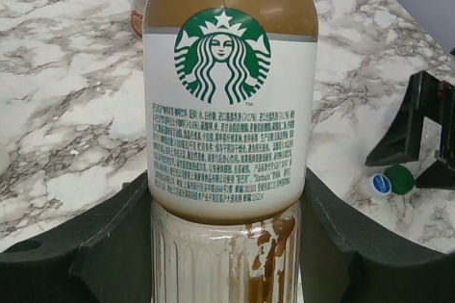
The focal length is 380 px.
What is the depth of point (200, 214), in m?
0.10
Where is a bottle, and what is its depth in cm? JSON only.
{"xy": [231, 26], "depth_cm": 9.0}
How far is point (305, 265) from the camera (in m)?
0.12
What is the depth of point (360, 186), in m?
0.48
